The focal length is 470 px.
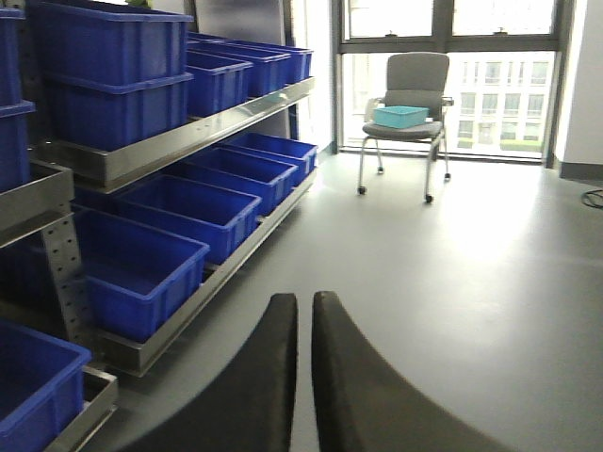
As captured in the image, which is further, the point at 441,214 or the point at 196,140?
the point at 441,214

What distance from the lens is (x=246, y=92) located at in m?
1.857

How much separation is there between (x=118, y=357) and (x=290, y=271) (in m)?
0.967

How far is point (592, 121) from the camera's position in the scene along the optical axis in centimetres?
316.1

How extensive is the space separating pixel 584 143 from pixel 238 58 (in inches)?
101.17

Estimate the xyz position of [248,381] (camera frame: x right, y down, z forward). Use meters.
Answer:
(-0.008, 0.028, 0.077)

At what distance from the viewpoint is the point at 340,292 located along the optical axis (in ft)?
6.507

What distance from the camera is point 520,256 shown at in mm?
2238

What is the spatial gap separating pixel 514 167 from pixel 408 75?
1.112 metres

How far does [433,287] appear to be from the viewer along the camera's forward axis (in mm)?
1996

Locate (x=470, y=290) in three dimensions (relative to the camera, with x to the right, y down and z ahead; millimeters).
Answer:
(719, 332, 1969)

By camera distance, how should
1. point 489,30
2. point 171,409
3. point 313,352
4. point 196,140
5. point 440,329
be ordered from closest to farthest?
point 313,352
point 171,409
point 196,140
point 440,329
point 489,30

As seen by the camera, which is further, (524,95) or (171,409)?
(524,95)

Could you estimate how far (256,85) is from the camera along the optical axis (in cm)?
196.8

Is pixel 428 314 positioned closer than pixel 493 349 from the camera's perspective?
No

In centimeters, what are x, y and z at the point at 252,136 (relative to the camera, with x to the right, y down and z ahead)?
(-29.0, -46.2, 284.2)

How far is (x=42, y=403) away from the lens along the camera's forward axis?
3.084 feet

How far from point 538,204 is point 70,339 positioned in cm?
263.8

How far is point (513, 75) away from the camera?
3663 millimetres

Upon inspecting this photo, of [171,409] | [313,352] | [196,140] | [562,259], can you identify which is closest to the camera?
[313,352]

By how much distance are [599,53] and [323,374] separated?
366.2 cm

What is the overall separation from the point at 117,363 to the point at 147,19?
3.026ft

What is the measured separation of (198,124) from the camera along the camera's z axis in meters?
1.491
